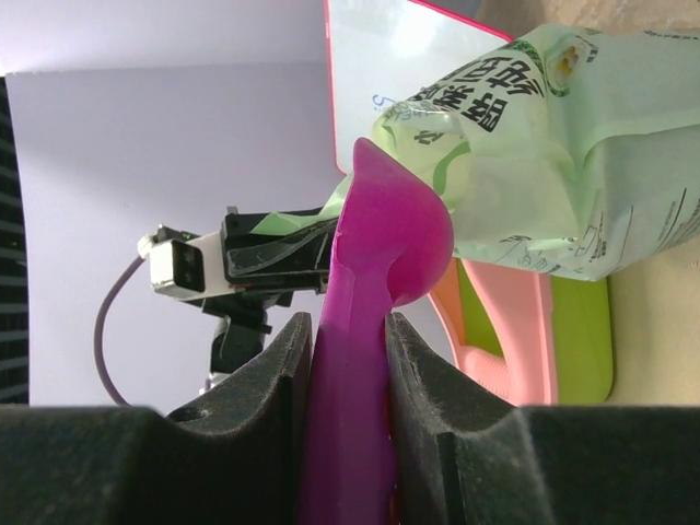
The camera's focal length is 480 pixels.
**Question:** Please determine how far apart the spot at (341, 436) and the scoop at (391, 230) are.
**Answer:** 9.3 centimetres

**Question:** Please determine how far apart the spot at (261, 188) and the spot at (503, 476) are.
**Answer:** 100.4 centimetres

**Question:** Please determine how far apart the spot at (511, 167) and the spot at (137, 59) are.
**Answer:** 97.4 centimetres

